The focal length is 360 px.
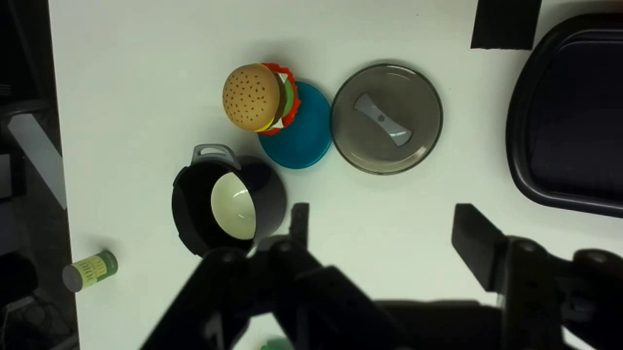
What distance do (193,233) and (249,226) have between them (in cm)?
6.6

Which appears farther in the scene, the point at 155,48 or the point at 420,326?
the point at 155,48

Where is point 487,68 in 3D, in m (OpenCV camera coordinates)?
(0.163, -0.100, 0.333)

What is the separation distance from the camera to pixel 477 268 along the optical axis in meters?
0.140

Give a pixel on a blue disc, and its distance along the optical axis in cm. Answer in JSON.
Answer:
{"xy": [302, 143], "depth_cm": 41.6}

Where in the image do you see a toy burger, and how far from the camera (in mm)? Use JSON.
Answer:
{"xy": [256, 100], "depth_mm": 363}

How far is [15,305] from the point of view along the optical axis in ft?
7.569

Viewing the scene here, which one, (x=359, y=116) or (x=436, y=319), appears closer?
(x=436, y=319)

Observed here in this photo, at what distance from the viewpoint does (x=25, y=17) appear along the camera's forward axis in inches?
46.21

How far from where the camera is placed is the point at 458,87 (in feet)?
1.135

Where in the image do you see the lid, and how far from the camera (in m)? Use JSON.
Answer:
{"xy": [387, 119], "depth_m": 0.375}

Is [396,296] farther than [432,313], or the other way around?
[396,296]

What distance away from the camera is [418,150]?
1.212ft

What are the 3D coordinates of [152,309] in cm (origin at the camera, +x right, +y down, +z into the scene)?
(-26.2, 21.8, 58.2)

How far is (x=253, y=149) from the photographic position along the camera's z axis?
449mm

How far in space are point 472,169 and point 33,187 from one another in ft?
7.825

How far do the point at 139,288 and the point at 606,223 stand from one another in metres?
0.622

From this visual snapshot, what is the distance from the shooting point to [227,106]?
1.218 ft

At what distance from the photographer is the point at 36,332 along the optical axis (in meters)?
2.279

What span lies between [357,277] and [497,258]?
315 mm

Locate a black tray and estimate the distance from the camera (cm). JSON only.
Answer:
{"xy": [578, 121], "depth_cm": 31.1}
